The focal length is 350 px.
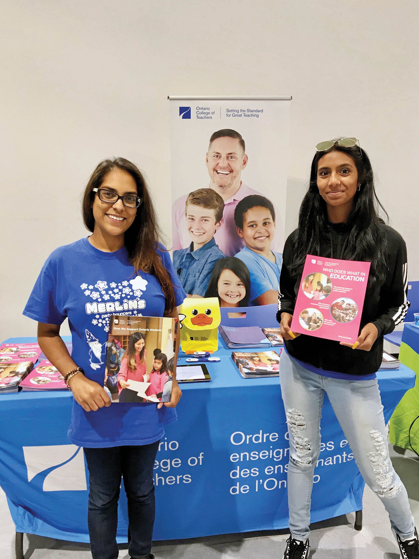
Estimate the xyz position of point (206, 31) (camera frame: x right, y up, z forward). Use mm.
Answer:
(-22, 2124, 2967)

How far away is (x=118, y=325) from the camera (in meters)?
0.99

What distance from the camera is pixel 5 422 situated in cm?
138

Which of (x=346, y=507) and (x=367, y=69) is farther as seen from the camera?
(x=367, y=69)

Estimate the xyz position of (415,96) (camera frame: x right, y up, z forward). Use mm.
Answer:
(1977, 1753, 3320)

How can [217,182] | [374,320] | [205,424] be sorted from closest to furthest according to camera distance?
[374,320], [205,424], [217,182]

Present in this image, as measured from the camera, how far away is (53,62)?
2.89 m

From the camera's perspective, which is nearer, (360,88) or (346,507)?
(346,507)

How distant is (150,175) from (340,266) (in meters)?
2.42

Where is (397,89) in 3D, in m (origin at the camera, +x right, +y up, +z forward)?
(1.78, 1.80, 3.28)

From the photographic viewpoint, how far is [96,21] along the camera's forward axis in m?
2.85

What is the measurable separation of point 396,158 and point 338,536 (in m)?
3.25

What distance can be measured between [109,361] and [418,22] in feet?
13.3

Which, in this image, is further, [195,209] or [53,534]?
[195,209]

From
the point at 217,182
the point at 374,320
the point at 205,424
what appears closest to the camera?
the point at 374,320

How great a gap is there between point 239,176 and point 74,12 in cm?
189

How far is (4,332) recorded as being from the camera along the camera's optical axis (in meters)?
3.26

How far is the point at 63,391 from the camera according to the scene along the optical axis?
1.40 meters

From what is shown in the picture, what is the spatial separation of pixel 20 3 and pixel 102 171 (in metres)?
2.84

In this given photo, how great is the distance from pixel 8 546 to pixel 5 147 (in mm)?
2859

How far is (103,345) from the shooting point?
101cm

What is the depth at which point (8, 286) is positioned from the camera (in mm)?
3175

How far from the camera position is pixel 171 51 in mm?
2973
